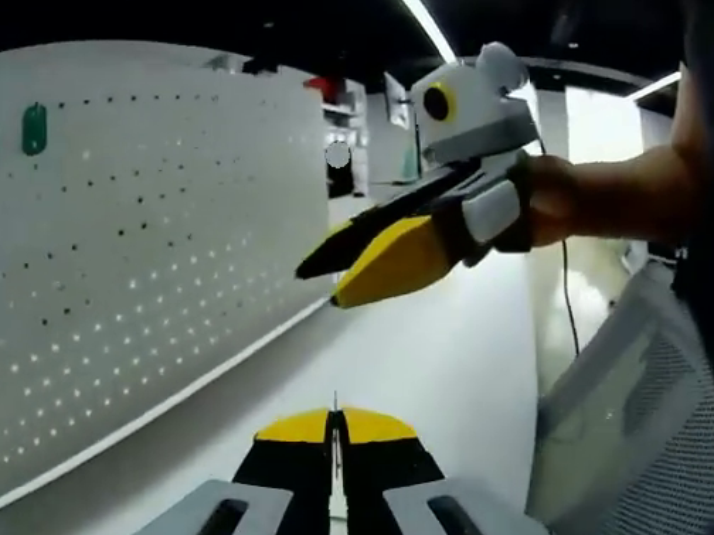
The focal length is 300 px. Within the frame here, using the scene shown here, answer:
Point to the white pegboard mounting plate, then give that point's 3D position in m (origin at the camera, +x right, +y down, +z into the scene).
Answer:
(112,275), at (-0.224, 0.007, 0.211)

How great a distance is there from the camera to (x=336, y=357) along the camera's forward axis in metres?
0.384

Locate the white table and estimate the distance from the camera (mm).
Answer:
[454,360], 363 mm

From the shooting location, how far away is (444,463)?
219mm

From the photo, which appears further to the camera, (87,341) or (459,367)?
(459,367)

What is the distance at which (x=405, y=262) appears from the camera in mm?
125

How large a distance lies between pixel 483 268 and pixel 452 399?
43.9 centimetres

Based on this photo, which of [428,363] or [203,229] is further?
[428,363]

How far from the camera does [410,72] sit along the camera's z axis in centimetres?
449.7

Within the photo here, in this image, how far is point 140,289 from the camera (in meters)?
0.240

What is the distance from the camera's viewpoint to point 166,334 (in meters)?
0.271

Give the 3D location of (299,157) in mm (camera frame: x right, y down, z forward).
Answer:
(-84, -165, 424)

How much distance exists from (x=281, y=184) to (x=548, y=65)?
17.520 feet

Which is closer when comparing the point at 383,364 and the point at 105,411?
the point at 105,411

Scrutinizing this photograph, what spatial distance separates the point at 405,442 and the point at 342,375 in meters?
0.284

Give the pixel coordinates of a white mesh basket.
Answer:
(646, 443)

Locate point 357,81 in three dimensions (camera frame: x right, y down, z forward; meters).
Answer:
(0.078, -3.309, 4.634)

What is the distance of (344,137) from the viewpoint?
13.814 feet

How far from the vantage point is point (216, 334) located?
0.334 meters

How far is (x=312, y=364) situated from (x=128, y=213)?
0.280 m
